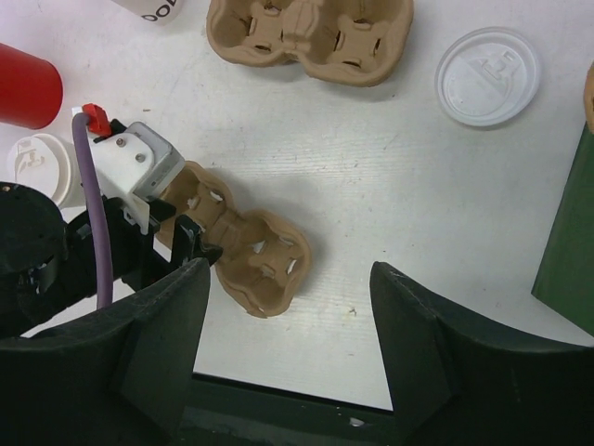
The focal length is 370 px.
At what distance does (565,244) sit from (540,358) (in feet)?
1.132

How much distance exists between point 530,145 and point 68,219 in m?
0.603

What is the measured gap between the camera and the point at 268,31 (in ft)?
1.373

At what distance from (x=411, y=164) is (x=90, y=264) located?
314mm

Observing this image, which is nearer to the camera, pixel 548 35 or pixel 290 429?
pixel 548 35

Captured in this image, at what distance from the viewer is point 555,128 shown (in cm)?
34.6

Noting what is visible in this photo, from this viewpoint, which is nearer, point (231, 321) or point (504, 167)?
point (504, 167)

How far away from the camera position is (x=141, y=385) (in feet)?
0.277

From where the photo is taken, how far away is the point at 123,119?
1.654ft

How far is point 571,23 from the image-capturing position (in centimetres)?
34.0

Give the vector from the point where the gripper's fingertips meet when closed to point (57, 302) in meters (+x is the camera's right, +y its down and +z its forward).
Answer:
(-0.160, 0.036, 0.098)

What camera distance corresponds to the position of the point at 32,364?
0.162 feet

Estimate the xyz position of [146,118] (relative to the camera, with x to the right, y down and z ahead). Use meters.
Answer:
(-0.202, -0.140, 0.493)

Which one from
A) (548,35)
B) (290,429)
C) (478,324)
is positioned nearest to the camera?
(478,324)

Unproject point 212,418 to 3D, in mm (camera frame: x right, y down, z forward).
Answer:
(-109, 257, 475)

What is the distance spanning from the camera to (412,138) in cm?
38.8

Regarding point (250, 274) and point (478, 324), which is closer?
point (478, 324)

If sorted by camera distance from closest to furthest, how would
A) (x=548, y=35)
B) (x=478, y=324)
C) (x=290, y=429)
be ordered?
(x=478, y=324), (x=548, y=35), (x=290, y=429)

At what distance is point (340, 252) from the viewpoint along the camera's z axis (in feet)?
1.367

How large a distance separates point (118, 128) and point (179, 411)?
0.670 ft

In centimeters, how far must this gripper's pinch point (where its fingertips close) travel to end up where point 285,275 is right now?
28.8

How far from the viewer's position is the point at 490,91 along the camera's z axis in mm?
359

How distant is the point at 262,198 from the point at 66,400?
39.1 centimetres

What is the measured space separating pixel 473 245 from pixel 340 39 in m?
0.259

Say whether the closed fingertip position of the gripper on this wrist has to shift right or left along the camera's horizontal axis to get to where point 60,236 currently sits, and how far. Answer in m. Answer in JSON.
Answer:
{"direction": "left", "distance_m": 0.126}

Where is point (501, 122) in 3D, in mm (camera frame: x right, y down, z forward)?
(200, -96, 351)

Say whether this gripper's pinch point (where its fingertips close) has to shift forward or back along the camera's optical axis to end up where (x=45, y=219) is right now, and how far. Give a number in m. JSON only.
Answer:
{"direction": "forward", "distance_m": 0.050}
